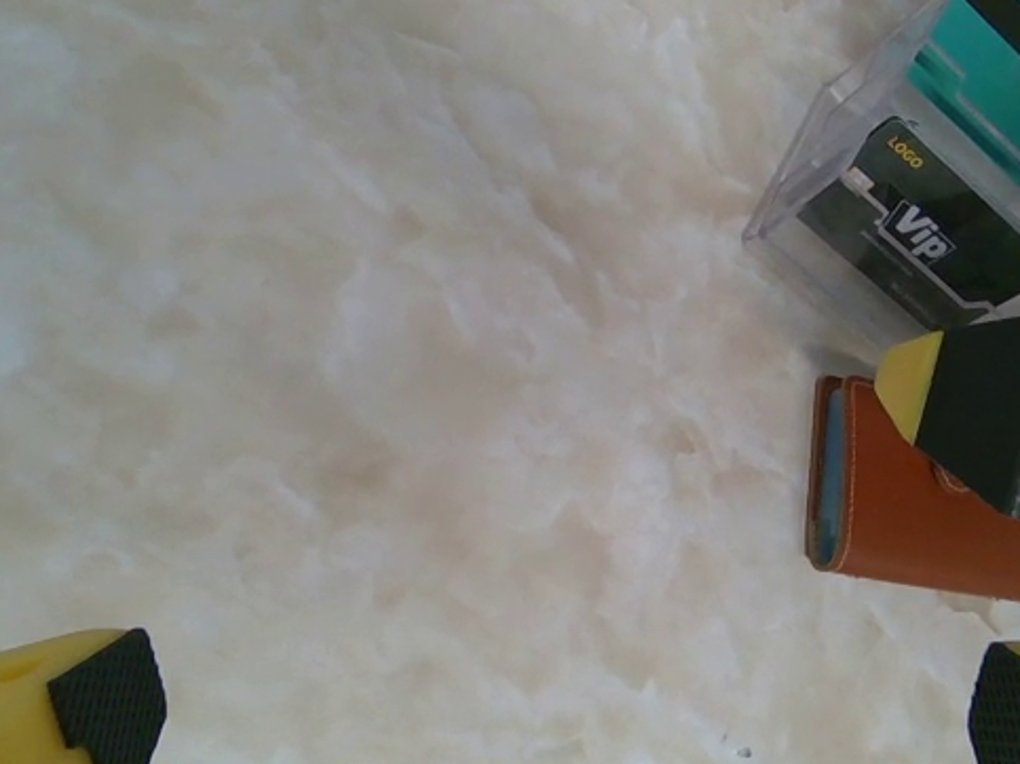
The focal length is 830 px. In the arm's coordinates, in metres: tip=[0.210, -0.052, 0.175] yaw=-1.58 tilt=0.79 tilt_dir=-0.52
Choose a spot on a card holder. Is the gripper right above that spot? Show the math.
Card holder: pixel (892, 516)
Going straight down, the gripper lands at: (317, 600)
Error right in the picture ≈ 0.200 m
Error up in the picture ≈ 0.027 m
Picture right, in the arm's axes = (cos(yaw), sin(yaw)) = (cos(-1.58), sin(-1.58)) = (-0.009, -1.000)
Picture up, in the arm's axes = (-sin(yaw), cos(yaw)) = (1.000, -0.009)
Move = error right · picture right + error up · picture up = 0.200 · (-0.009, -1.000) + 0.027 · (1.000, -0.009) = (0.025, -0.200) m
Target = tip + move = (0.210, -0.052) + (0.025, -0.200) = (0.235, -0.252) m
Distance to move = √(0.025² + (-0.200)²) = 0.202 m
Lined up (within 0.02 m)? 0.202 ≥ 0.02, so no
